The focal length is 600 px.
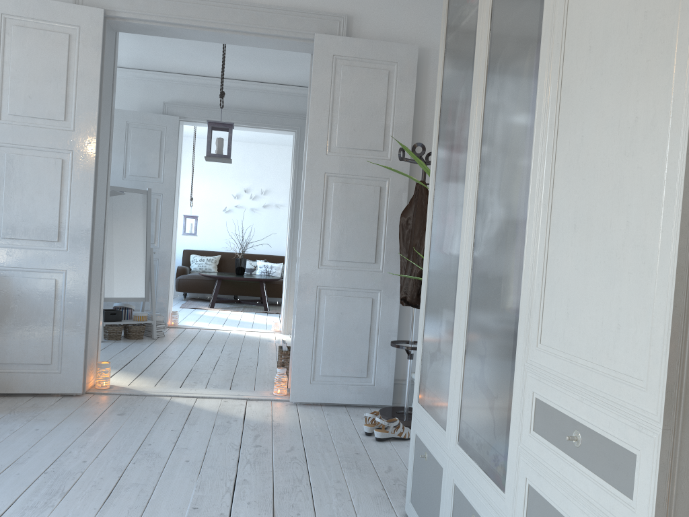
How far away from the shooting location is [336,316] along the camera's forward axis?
3.81 meters

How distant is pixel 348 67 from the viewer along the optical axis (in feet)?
12.3

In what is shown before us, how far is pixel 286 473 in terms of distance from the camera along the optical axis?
2.65 meters

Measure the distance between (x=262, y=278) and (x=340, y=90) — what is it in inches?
220

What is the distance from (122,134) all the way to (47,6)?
9.82ft

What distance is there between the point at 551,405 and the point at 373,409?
8.85 ft

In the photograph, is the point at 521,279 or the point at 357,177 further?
the point at 357,177

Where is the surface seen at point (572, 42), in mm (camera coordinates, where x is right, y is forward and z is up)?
(474, 1238, 472)

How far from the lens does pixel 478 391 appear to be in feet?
11.9

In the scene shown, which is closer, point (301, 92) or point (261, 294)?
point (301, 92)

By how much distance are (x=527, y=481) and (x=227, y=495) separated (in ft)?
4.74

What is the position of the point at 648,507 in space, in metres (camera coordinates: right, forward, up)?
(0.46, 0.90, -0.36)

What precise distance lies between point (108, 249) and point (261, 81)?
249 centimetres

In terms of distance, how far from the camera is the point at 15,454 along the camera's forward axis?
2.66m

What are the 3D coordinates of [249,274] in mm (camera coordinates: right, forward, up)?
(-1549, 9776, -91)

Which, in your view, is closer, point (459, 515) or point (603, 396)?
point (603, 396)

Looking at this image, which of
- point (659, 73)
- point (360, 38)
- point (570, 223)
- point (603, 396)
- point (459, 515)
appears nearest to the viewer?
point (659, 73)

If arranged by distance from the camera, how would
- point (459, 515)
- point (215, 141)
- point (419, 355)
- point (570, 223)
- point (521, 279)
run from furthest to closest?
point (215, 141)
point (521, 279)
point (419, 355)
point (459, 515)
point (570, 223)

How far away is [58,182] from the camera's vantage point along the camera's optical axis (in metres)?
3.55

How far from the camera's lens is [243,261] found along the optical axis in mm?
9398

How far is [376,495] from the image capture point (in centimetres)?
248

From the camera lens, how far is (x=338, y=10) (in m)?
3.82

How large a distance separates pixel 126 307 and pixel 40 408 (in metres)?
2.72
